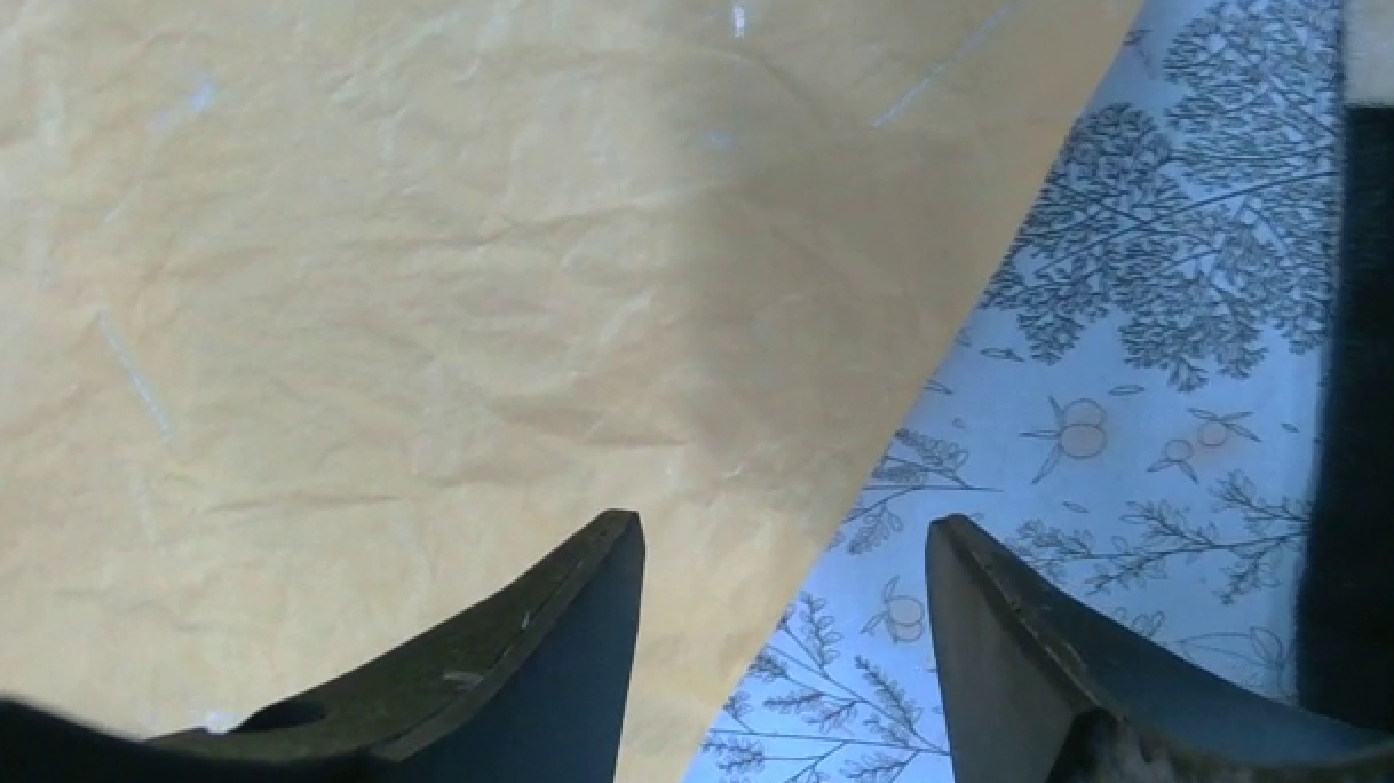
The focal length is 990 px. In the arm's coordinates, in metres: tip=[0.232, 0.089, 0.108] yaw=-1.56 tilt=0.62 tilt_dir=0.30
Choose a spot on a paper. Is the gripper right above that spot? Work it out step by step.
Paper: at (417, 195)
Spot straight below the gripper: (873, 370)
Gap right in the image ~ -0.120 m
Gap up in the image ~ 0.043 m
Image right, in the arm's axes = (cos(yaw), sin(yaw)) = (cos(-1.56), sin(-1.56)) = (0.011, -1.000)
Image up, in the arm's axes = (-sin(yaw), cos(yaw)) = (1.000, 0.011)
Move = gap right * image right + gap up * image up = -0.120 * (0.011, -1.000) + 0.043 * (1.000, 0.011) = (0.042, 0.120) m
New position = tip + move = (0.232, 0.089) + (0.042, 0.120) = (0.274, 0.209) m
Length of the move = sqrt(0.042**2 + 0.120**2) = 0.127 m
Lined up (within 0.02 m)? 0.127 >= 0.02, so no
